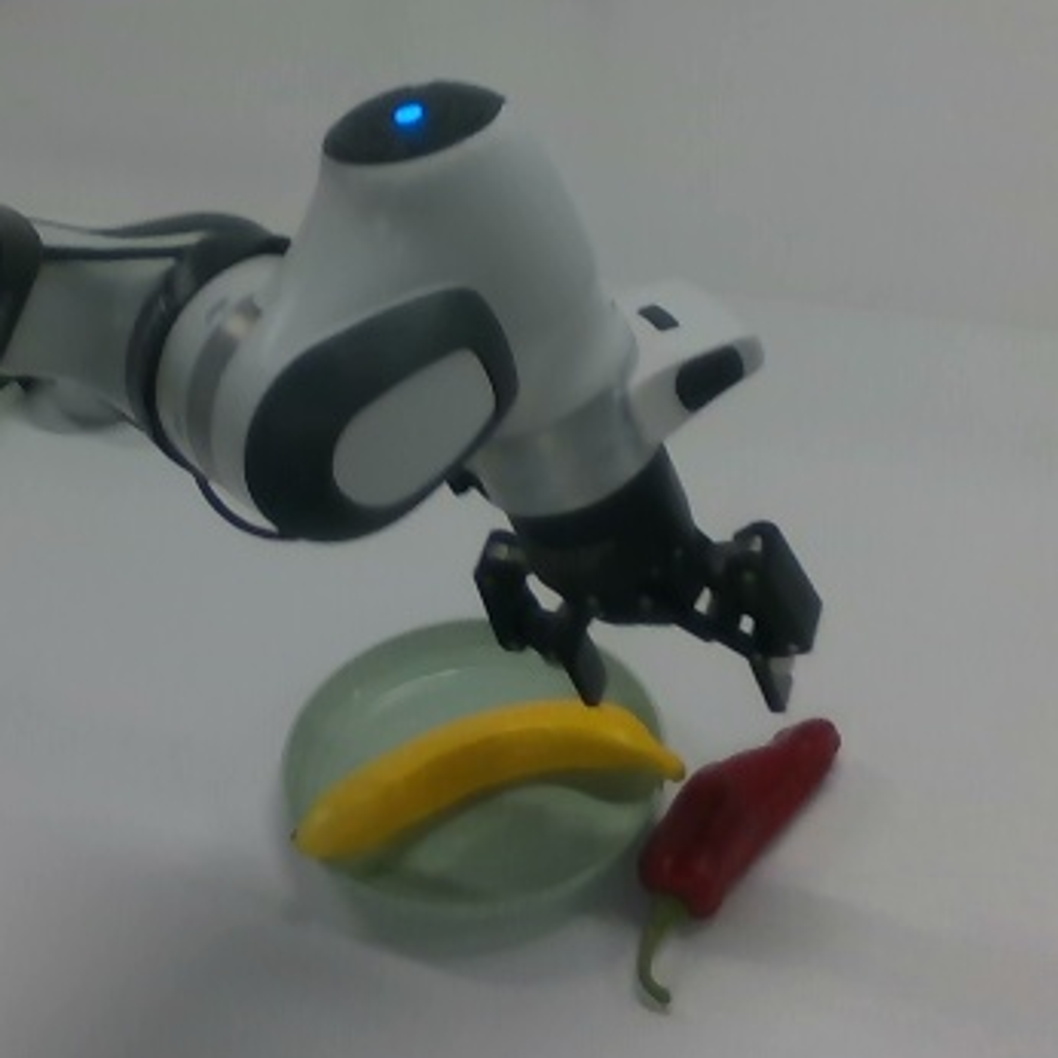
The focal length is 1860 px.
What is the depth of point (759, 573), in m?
0.78
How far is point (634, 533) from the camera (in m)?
0.77
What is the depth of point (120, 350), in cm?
73.8
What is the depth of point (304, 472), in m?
0.66
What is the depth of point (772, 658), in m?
0.82
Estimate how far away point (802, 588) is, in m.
0.81
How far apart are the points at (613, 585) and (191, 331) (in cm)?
22.0
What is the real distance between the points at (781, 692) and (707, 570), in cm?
8.5
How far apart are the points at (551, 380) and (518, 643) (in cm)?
20.5
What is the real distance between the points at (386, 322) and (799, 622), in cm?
26.2
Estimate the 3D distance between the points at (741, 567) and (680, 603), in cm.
4.0
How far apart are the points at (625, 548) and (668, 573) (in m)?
0.04
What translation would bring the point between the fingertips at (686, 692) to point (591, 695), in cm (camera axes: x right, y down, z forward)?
-4.3, 0.4, 1.1
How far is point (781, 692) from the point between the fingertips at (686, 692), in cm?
5.2
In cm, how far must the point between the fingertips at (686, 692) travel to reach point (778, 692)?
5.2
